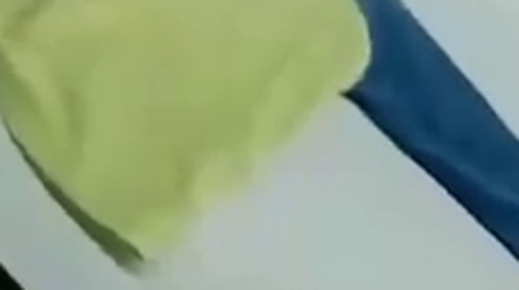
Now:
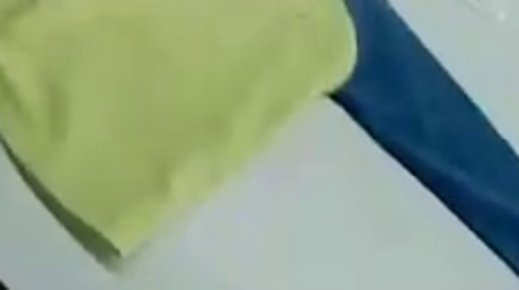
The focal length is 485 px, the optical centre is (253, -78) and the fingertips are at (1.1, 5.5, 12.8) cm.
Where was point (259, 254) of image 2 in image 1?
[280, 255]
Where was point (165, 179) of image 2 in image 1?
[185, 182]
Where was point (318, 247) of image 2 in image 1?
[338, 247]
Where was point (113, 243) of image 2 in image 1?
[135, 246]
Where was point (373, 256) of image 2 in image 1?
[392, 256]
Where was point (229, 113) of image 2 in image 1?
[247, 114]
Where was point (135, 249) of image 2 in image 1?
[158, 253]
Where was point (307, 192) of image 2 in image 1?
[326, 192]
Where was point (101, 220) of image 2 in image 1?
[122, 223]
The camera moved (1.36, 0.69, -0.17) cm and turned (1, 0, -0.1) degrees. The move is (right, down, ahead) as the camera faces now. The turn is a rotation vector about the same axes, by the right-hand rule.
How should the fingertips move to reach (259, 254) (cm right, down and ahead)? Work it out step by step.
In image 1: (280, 255)
Lens distortion: too large to triangulate
Depth by eye ≈ 27.4 cm
Right of the camera ≈ 0.4 cm
Down from the camera ≈ 22.7 cm
Offset = (right, down, depth) - fingertips = (0.4, 22.7, 27.4) - (1.1, 5.5, 12.8) = (-0.7, 17.2, 14.6) cm
Would closing now pinch that exact spot? no
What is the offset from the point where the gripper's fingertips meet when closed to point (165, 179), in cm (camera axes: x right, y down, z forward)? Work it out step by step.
In image 1: (185, 182)
Lens distortion: too large to triangulate
Depth by eye ≈ 30.8 cm
Right of the camera ≈ -6.3 cm
Down from the camera ≈ 18.4 cm
Offset = (right, down, depth) - fingertips = (-6.3, 18.4, 30.8) - (1.1, 5.5, 12.8) = (-7.4, 12.9, 18.0) cm
Would closing now pinch that exact spot? no
